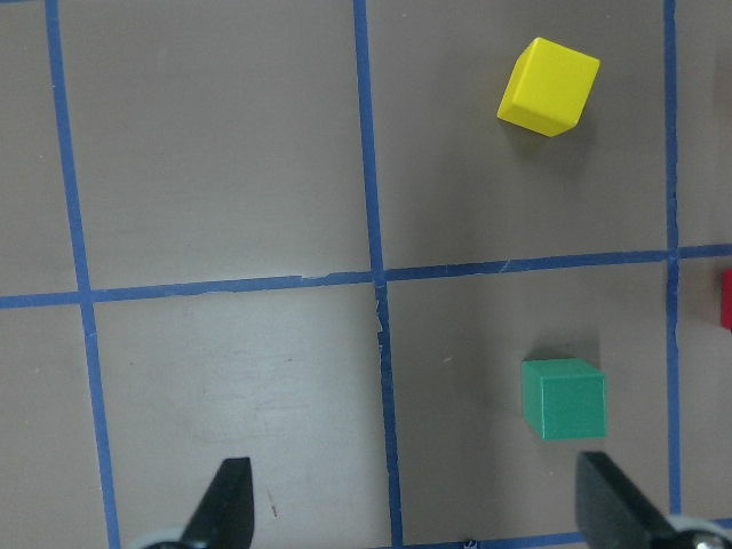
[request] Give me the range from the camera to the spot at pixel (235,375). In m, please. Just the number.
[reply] 0.437
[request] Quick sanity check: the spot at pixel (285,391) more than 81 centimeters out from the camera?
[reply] no
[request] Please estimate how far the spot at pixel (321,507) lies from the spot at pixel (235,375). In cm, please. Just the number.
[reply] 13.4
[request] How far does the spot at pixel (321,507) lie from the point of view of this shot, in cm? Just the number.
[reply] 44.8
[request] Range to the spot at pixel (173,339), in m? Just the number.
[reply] 0.433
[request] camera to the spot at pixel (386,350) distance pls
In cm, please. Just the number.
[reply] 43.6
